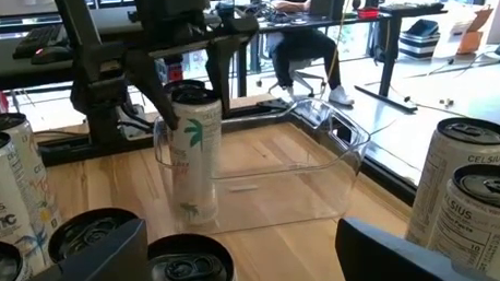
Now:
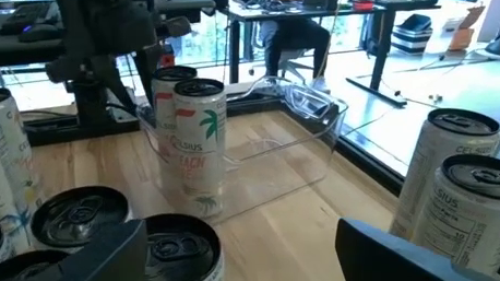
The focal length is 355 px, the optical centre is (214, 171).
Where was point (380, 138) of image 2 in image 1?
[391, 144]
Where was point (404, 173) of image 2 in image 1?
[416, 182]
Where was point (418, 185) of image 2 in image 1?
[431, 195]
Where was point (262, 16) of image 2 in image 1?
[268, 29]
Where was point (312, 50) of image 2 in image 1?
[320, 60]
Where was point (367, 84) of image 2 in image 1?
[376, 91]
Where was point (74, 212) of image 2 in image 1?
[90, 235]
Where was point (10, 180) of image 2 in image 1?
[26, 202]
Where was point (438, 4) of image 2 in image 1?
[444, 9]
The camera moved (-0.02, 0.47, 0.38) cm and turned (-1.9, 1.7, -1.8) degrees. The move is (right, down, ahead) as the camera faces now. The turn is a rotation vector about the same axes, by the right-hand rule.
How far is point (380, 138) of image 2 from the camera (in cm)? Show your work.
In image 1: (391, 144)
Lens distortion: small
Without the rotation = (391, 144) rotated by (1.9, -1.7, 1.8) degrees = (379, 138)
Disparity in x = 379 - 380 = -1 px, too small to triangulate
Depth ≈ 248.9 cm
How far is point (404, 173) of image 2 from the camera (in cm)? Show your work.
In image 1: (416, 182)
Lens distortion: small
Without the rotation = (416, 182) rotated by (1.9, -1.7, 1.8) degrees = (402, 176)
Disparity in y = 176 - 173 = 3 px, too small to triangulate
Depth ≈ 48.5 cm
